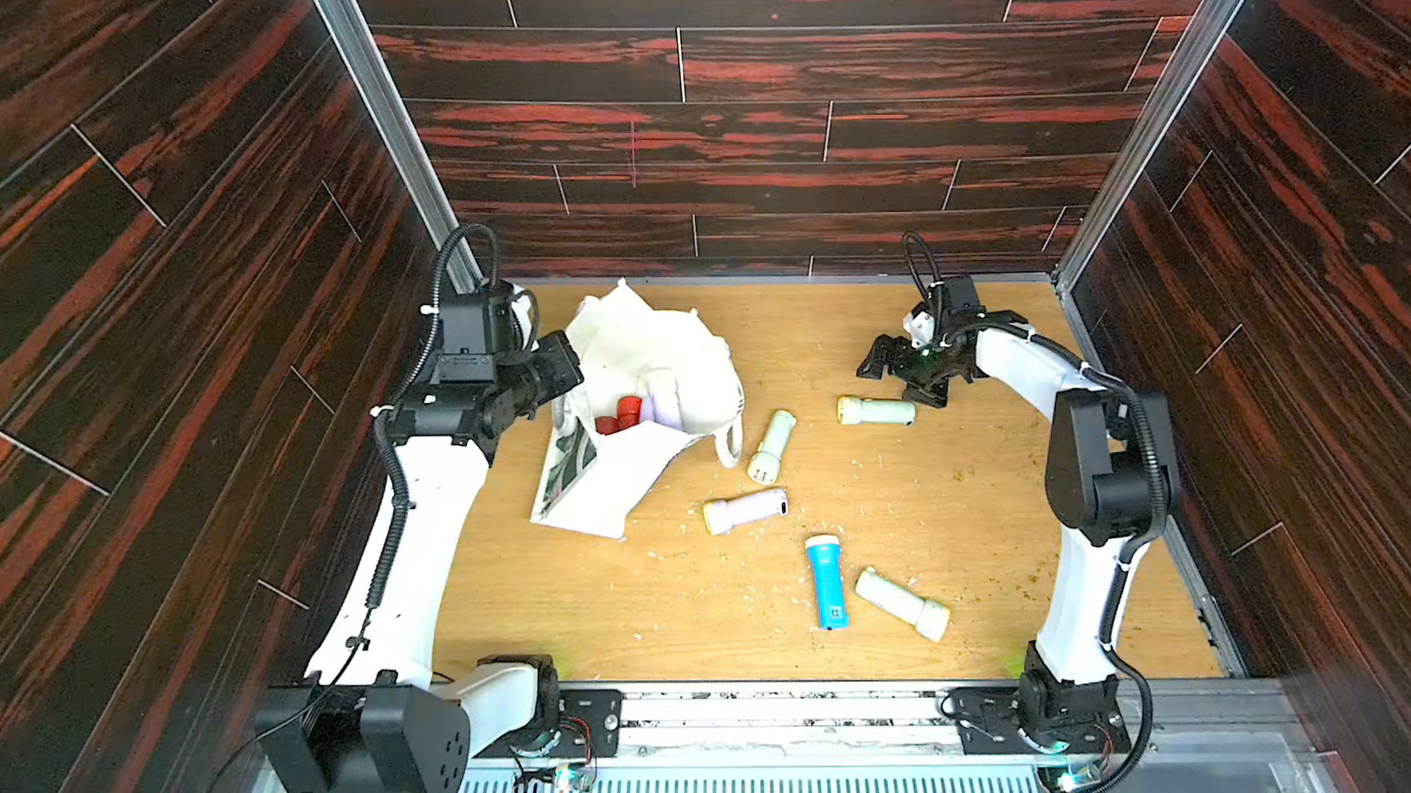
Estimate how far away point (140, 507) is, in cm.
57.5
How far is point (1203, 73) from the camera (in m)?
0.895
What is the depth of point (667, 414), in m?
0.925
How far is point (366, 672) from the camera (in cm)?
38.9
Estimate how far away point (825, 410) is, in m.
1.033
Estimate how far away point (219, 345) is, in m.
0.664
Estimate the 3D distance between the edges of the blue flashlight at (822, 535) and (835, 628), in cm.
11.7
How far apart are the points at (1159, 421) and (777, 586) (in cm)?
51.5
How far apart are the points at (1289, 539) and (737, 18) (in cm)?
95.9
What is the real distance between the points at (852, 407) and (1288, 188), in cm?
61.1
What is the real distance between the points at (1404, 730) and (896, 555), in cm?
52.5
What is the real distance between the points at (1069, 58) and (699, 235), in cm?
64.6
